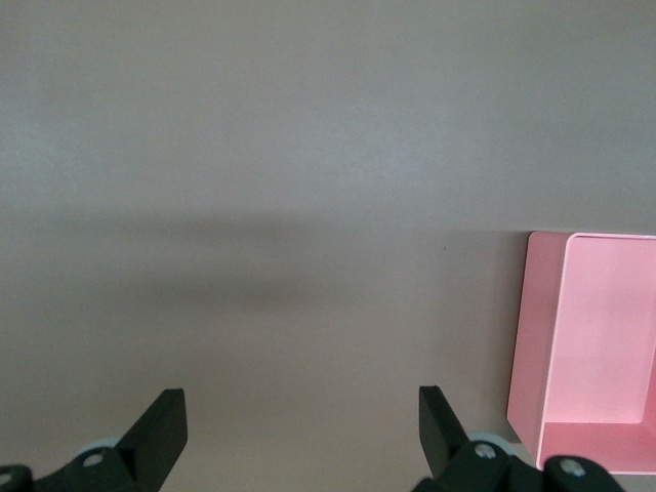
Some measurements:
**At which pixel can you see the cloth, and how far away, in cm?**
I can't find the cloth in this picture.

